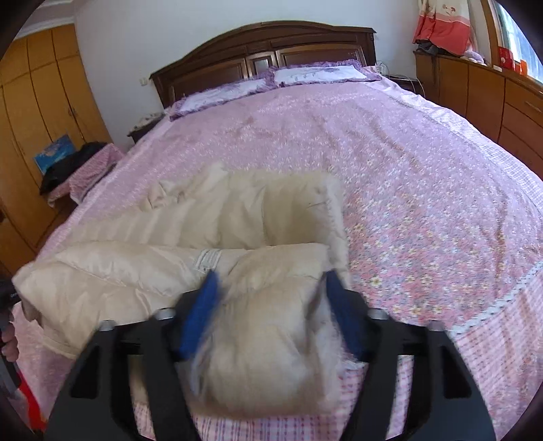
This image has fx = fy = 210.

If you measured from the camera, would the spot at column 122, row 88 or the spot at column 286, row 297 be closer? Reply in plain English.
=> Pretty sure it's the spot at column 286, row 297.
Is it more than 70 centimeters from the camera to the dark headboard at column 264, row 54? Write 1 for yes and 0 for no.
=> 1
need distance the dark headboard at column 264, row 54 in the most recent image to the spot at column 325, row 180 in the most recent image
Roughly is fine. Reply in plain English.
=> Estimated: 179 centimeters.
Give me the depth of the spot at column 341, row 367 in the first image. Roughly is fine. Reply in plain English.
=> Somewhere near 12 centimeters.
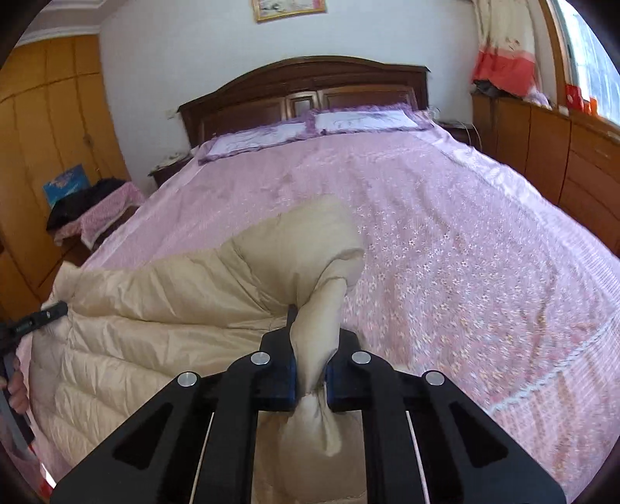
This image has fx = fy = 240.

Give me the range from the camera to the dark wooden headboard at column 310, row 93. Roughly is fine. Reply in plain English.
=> The depth is 152 centimeters.
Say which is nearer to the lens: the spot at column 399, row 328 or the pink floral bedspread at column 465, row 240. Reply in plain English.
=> The spot at column 399, row 328, it seems.
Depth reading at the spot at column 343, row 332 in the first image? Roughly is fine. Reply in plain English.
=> 8 centimeters, roughly.
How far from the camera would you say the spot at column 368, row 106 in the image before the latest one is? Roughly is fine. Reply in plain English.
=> It's roughly 58 centimeters from the lens.
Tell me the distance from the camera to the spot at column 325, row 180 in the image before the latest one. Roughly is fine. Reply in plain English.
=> Looks like 18 centimeters.
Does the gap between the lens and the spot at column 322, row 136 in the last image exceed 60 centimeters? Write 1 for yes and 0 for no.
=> 1
